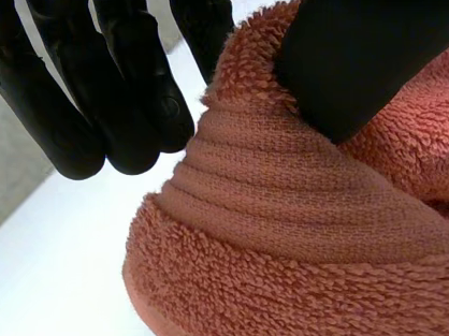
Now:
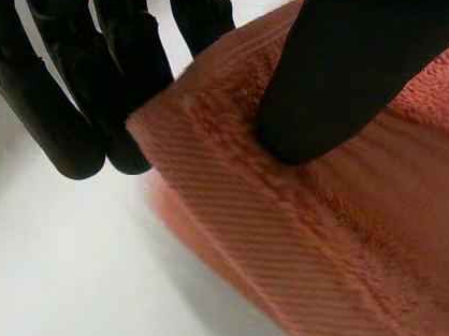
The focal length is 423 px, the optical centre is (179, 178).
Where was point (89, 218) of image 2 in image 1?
[21, 308]
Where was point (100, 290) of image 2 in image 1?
out of view
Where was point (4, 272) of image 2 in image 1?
out of view
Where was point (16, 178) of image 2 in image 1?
out of view
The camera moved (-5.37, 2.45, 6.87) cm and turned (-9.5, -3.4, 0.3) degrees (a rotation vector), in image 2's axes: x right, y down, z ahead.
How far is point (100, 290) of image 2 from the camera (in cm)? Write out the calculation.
In image 1: out of view, so can't triangulate
Depth ≈ 32.7 cm
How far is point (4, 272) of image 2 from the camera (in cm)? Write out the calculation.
In image 1: out of view, so can't triangulate
Depth ≈ 45.2 cm
